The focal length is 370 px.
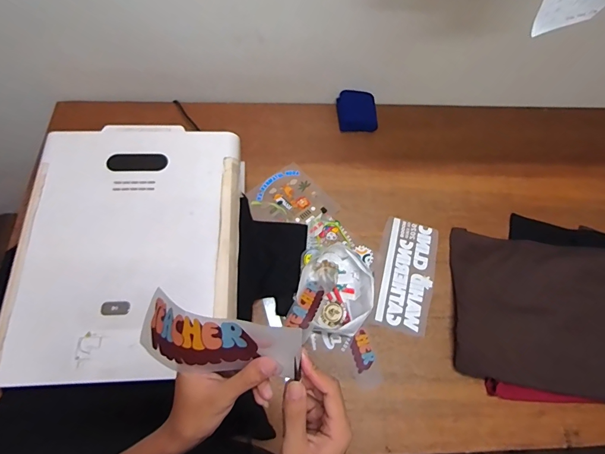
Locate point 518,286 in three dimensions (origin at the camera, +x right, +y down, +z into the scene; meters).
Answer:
(0.498, 0.138, 0.843)

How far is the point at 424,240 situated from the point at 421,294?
0.140m

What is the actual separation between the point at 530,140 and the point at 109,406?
1260 millimetres

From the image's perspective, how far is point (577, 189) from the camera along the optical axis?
1.048 metres

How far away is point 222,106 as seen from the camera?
3.503 feet

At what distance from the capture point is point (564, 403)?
2.596ft

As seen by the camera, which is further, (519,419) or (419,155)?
(419,155)

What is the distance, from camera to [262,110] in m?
1.077

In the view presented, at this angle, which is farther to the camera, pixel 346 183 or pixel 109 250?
pixel 346 183

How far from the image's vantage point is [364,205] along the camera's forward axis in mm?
960

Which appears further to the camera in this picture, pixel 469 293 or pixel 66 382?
pixel 469 293

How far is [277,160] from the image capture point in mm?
1014

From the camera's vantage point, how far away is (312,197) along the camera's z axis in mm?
960

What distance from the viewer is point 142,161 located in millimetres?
768

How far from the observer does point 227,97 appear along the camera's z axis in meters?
1.062

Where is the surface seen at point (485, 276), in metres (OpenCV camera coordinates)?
(0.438, 0.117, 0.874)

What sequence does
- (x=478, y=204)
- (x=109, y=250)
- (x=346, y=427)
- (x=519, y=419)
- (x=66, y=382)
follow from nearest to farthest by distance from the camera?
(x=346, y=427)
(x=66, y=382)
(x=109, y=250)
(x=519, y=419)
(x=478, y=204)

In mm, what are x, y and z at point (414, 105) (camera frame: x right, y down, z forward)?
(336, -365, 1098)

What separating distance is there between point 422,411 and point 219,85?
954mm

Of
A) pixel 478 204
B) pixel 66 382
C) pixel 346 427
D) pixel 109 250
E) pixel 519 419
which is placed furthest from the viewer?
pixel 478 204

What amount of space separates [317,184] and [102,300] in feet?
1.872

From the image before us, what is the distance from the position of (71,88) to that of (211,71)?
0.789 m

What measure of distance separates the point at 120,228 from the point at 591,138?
1330 mm
